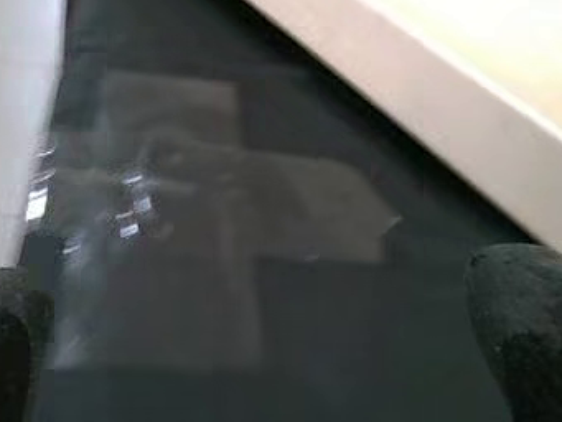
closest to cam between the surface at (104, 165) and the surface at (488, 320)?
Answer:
the surface at (488, 320)
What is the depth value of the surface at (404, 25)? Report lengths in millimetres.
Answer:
258 millimetres
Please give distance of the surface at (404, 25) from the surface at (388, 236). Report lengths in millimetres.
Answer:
80 millimetres
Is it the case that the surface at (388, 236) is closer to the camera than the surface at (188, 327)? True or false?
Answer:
false
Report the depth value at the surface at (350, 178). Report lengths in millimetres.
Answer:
266 millimetres
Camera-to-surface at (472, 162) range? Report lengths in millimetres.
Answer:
252 millimetres
